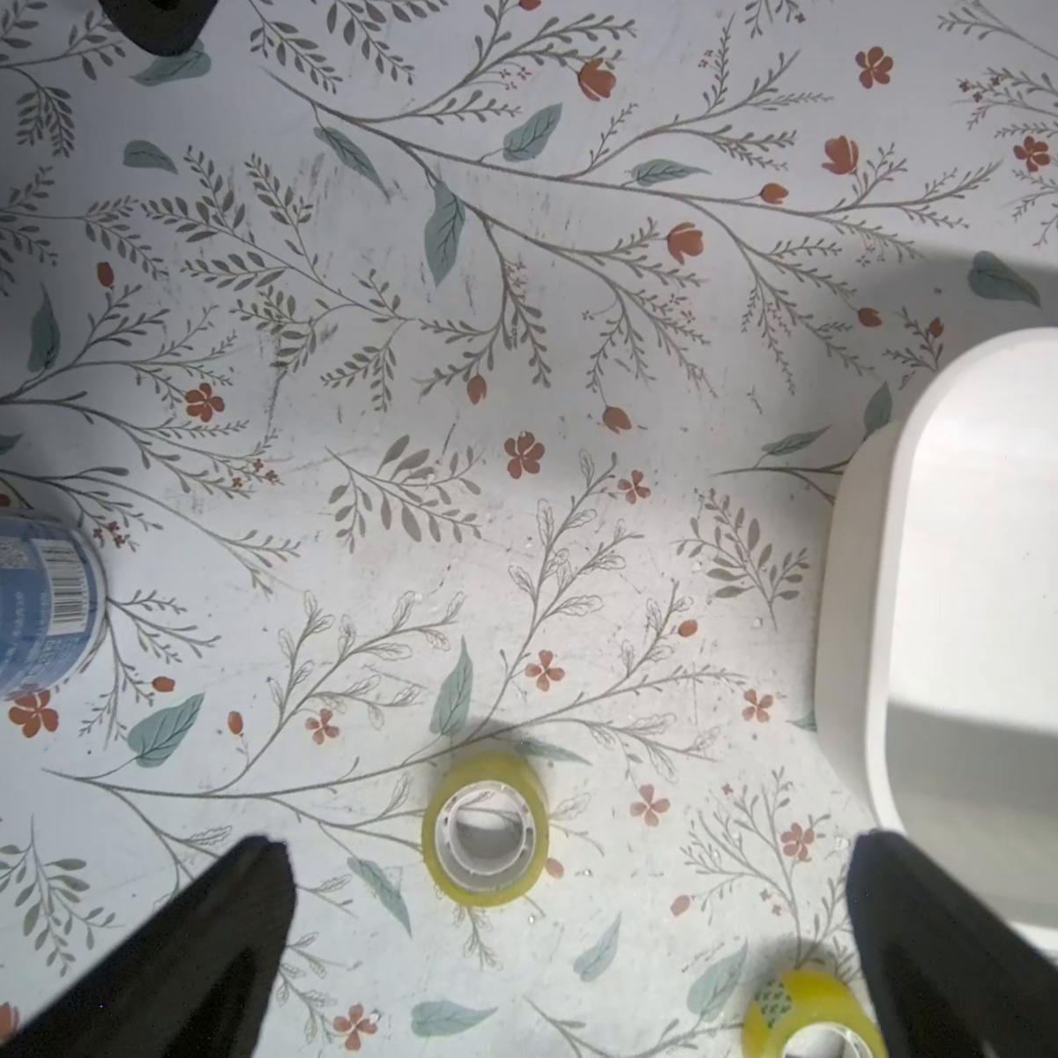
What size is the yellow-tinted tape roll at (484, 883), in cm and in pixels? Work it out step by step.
Real size ≈ 4.5 cm
Opposite edges: (422, 830), (547, 830)
Size in pixels = 547 − 422 = 125 px
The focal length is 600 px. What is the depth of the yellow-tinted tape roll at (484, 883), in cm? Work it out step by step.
Distance from the camera = focal length × real size ÷ size in pixels = 600 × 4.5 ÷ 125 = 21.6 cm
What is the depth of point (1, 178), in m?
0.242
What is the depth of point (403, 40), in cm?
24.9
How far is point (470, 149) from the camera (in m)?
0.246
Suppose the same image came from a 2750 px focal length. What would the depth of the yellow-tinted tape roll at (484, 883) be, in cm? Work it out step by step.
Distance from the camera = focal length × real size ÷ size in pixels = 2750 × 4.5 ÷ 125 = 99.0 cm
